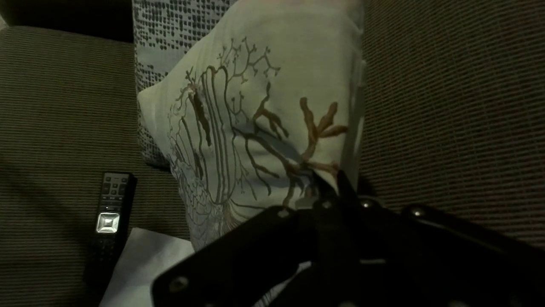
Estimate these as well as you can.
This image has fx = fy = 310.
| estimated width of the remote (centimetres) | 5.5 |
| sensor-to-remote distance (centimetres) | 53.2 |
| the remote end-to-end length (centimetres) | 19.7 |
